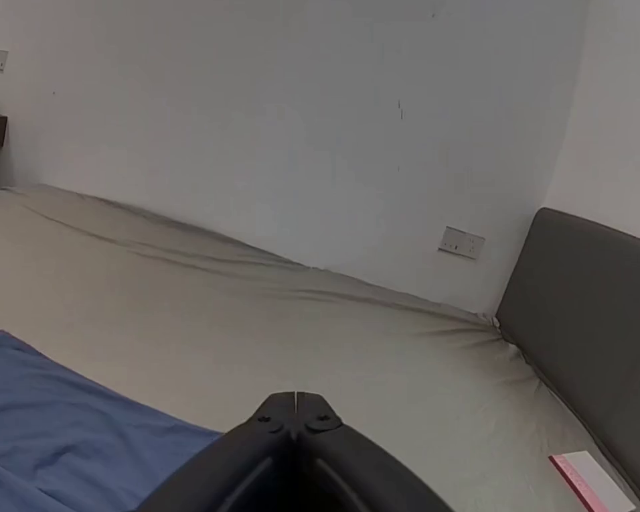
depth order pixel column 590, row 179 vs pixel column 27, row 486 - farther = pixel column 590, row 179
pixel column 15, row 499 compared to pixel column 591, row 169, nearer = pixel column 15, row 499
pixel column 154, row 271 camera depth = 967 mm
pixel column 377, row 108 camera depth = 1275 mm
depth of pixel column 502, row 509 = 510 mm
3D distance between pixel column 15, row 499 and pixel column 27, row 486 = 25 mm
